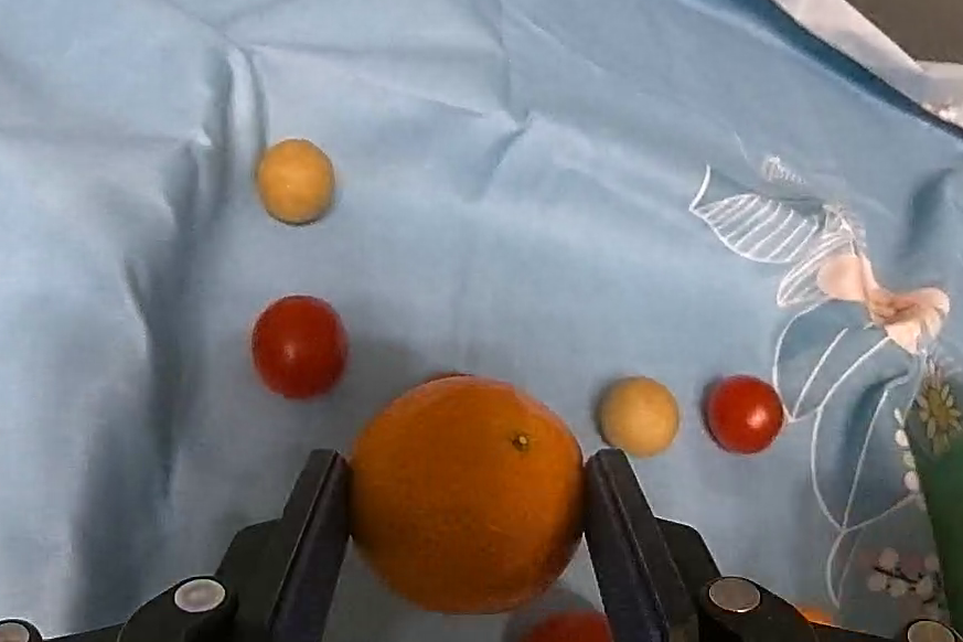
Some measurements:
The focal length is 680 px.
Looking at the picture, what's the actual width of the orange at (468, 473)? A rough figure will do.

roughly 4 centimetres

